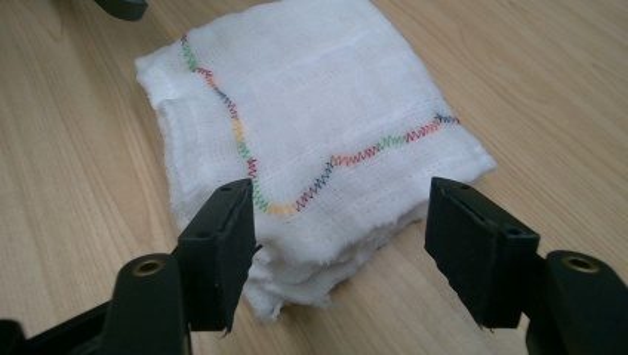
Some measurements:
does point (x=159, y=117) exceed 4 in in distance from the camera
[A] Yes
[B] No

A

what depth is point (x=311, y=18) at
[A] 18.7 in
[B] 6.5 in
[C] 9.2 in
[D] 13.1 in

B

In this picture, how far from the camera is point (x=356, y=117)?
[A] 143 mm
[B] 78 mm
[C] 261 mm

A

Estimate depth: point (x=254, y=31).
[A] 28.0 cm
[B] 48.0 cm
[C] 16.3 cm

C

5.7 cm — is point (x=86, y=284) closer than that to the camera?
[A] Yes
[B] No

B

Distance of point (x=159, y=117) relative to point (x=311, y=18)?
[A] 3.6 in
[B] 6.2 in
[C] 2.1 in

A

